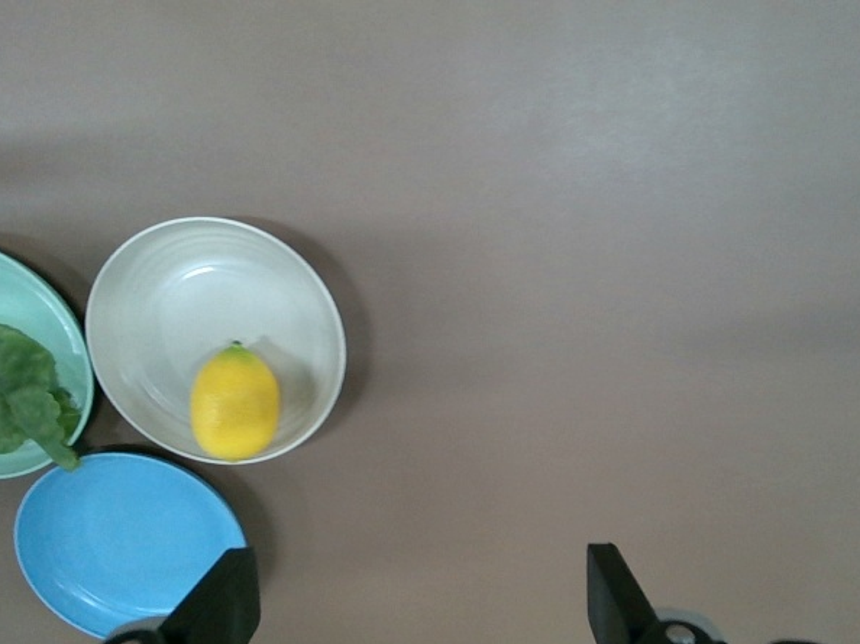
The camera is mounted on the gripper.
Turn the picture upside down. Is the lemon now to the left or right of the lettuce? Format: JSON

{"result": "left"}

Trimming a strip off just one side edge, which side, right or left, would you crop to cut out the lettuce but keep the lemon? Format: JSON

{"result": "left"}

